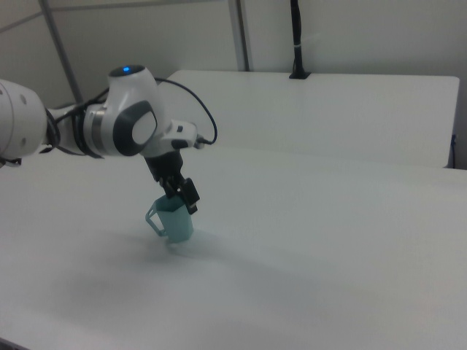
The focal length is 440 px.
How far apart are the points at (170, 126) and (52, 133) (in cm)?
22.2
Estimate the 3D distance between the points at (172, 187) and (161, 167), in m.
0.061
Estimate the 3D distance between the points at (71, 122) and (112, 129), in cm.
9.3
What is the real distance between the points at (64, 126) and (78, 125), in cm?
2.8
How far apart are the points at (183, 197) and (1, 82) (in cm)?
47.0
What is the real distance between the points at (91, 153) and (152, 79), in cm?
17.7
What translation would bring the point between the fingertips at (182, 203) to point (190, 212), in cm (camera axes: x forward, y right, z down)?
-4.1, 2.3, 1.7
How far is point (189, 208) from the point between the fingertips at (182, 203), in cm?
5.4
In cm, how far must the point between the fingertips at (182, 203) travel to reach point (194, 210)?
5.5
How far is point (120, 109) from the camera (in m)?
0.765
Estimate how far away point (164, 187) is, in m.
1.033
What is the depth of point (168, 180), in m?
0.954
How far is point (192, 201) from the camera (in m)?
0.944
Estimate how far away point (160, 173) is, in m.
0.925
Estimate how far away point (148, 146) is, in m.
0.873
